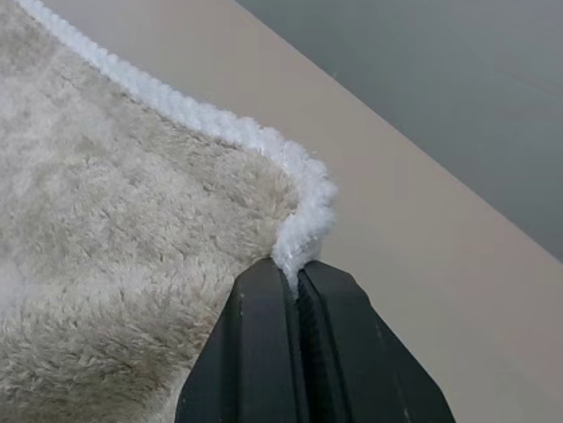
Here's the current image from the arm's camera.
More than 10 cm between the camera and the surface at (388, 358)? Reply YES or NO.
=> NO
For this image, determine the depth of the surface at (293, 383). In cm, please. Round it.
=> ~7 cm
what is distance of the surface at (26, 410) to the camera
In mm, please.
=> ~101 mm
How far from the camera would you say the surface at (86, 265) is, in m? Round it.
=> ~0.11 m
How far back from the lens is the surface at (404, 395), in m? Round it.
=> ~0.07 m
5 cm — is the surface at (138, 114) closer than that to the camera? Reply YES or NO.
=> NO
